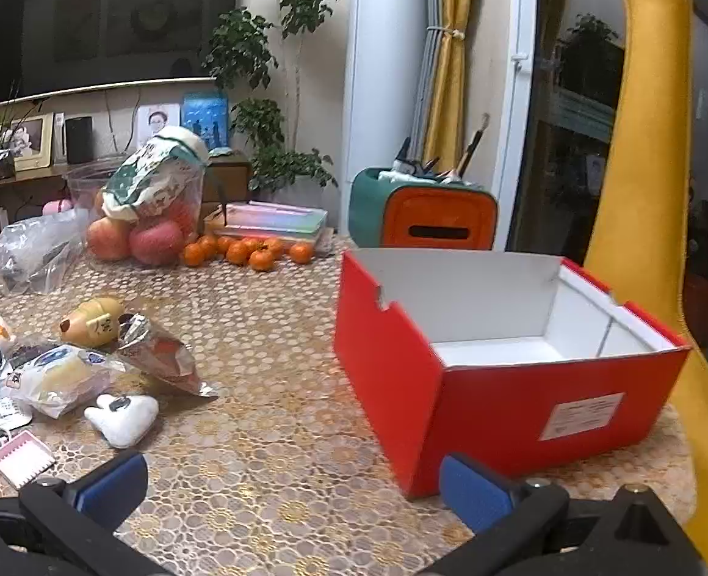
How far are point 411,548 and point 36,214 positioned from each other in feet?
6.768

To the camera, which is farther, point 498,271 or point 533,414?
point 498,271

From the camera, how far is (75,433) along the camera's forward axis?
0.996 ft

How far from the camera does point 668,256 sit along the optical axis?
1.812 feet

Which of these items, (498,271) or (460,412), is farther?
(498,271)

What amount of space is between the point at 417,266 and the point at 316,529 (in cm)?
28.0

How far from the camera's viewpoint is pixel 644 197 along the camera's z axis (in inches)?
21.89

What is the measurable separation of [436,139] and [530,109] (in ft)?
1.277

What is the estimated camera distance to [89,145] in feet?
5.697

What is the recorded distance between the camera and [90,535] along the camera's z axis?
0.186ft

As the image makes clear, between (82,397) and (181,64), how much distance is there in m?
1.858

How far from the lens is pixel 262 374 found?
41.6cm

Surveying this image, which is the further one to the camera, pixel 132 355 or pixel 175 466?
pixel 132 355

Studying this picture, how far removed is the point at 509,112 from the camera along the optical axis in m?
1.591

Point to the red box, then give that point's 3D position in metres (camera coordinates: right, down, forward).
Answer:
(508, 378), at (0.095, 0.052, 0.263)

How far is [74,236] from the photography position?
2.040ft

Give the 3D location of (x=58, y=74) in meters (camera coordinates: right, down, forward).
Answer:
(-1.259, -1.018, 1.562)

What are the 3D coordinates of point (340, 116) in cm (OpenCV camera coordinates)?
(-4.5, -77.3, 195.0)
